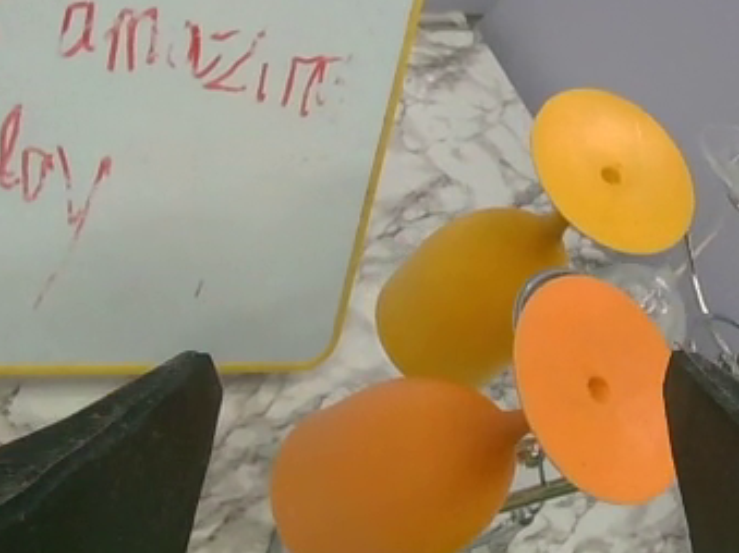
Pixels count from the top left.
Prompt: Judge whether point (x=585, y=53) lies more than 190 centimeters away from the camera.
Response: No

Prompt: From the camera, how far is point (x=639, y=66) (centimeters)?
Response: 86.7 centimeters or so.

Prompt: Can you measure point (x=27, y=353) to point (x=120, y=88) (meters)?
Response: Roughly 0.158 meters in a straight line.

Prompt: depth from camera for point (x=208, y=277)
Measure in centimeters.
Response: Looks like 53.6 centimeters.

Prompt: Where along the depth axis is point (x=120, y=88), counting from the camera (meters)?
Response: I'd estimate 0.472 meters.

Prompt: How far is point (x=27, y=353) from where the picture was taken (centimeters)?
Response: About 50.4 centimeters.

